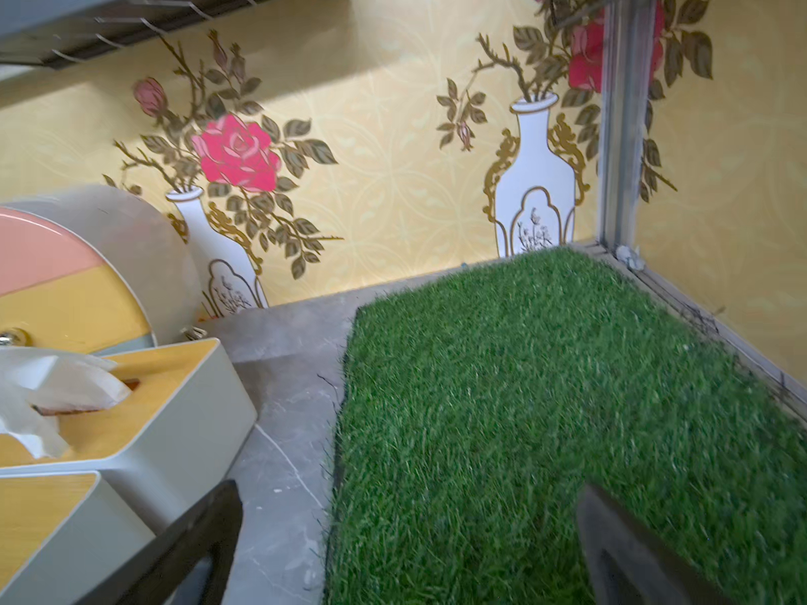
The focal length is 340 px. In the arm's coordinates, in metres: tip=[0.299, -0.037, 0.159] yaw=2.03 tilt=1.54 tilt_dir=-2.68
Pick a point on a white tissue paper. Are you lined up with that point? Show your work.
White tissue paper: at (16, 381)
Spot straight below the gripper: below the picture
Offset right in the picture ~ -0.269 m
Offset up in the picture ~ 0.119 m
Picture right, in the arm's axes = (cos(yaw), sin(yaw)) = (cos(2.03), sin(2.03)) = (-0.443, 0.896)
Picture up, in the arm's axes = (-sin(yaw), cos(yaw)) = (-0.896, -0.443)
Move = offset right * picture right + offset up * picture up = -0.269 * (-0.443, 0.896) + 0.119 * (-0.896, -0.443) = (0.013, -0.294) m
Target = tip + move = (0.299, -0.037) + (0.013, -0.294) = (0.312, -0.331) m
Length of the move = sqrt(0.013**2 + (-0.294)**2) = 0.294 m
Lined up (within 0.02 m)? 0.294 >= 0.02, so no
